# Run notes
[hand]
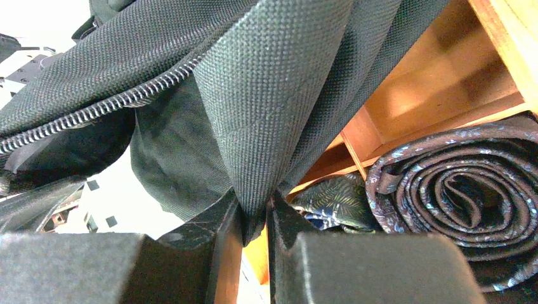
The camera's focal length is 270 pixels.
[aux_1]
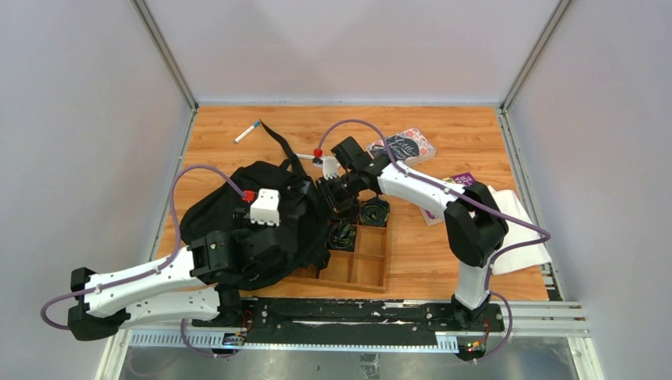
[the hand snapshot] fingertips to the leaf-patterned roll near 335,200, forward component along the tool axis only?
0.5 centimeters.
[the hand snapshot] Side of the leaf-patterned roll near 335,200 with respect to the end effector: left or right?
Right.
